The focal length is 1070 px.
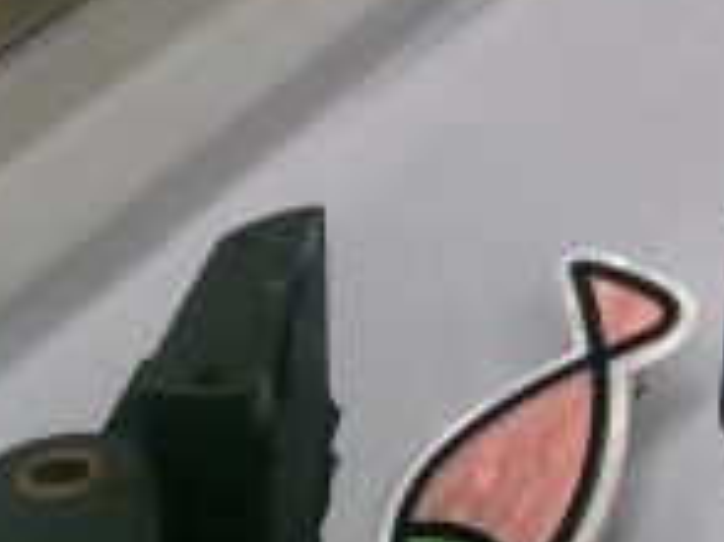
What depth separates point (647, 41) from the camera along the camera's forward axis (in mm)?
184

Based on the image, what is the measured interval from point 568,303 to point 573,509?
3.4cm

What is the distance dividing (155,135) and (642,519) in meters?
0.11

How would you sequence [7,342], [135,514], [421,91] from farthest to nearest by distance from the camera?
[421,91], [7,342], [135,514]

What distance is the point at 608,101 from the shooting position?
0.18 meters

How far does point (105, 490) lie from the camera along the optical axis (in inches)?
2.76

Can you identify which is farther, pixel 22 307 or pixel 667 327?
pixel 22 307

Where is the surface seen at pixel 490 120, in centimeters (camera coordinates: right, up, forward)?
(2.2, 2.5, 17.7)

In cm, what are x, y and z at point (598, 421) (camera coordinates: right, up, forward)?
(3.0, -1.9, 13.1)

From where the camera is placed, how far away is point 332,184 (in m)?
0.17

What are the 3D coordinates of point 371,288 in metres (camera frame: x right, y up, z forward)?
(0.002, -0.003, 0.158)

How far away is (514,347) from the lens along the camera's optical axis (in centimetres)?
14.7

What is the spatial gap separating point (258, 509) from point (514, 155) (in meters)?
0.11

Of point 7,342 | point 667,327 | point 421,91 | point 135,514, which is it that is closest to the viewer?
point 135,514

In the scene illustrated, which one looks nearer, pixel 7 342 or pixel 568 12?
pixel 7 342

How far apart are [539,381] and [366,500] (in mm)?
27

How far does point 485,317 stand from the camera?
151mm

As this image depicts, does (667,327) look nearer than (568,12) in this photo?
Yes

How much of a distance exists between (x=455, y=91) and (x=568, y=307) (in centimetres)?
5.2

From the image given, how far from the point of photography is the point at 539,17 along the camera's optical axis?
19.3 centimetres

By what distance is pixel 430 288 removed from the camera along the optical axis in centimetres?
15.6

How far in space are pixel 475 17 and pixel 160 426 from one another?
5.44 inches

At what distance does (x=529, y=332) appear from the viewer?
0.486 ft
